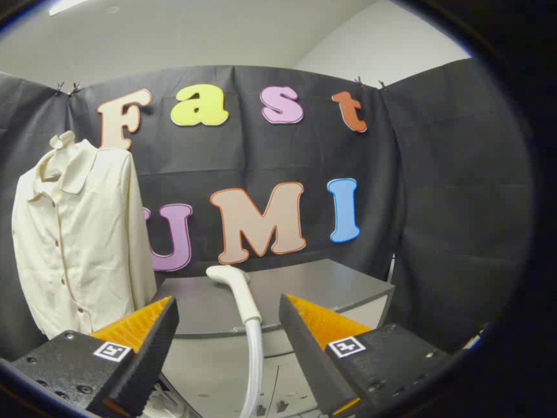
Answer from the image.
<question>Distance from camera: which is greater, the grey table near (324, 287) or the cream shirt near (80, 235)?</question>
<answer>the grey table</answer>
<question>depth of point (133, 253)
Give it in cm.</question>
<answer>31.8 cm</answer>
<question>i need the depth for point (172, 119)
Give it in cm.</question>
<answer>63.9 cm</answer>
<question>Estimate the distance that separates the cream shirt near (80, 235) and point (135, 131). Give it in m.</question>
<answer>0.556 m</answer>
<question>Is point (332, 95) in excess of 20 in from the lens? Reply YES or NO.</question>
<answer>YES</answer>
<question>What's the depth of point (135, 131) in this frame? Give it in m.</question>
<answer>0.594 m</answer>
